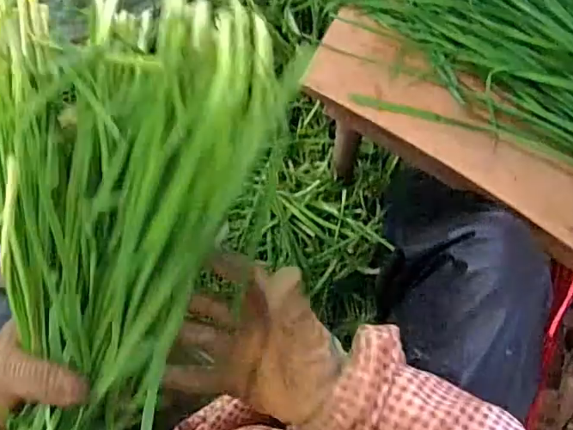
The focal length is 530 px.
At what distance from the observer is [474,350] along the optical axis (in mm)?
406

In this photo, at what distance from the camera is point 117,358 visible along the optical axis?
0.295 metres

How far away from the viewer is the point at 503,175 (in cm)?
48.2

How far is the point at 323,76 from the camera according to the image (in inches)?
19.61

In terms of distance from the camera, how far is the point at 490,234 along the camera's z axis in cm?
43.5

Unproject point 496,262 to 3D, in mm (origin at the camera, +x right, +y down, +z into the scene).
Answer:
(182, 39, 424)

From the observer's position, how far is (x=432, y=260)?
466 mm

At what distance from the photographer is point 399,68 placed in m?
0.504

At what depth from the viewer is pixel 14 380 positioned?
28.2 cm

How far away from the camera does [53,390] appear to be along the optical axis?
0.281m
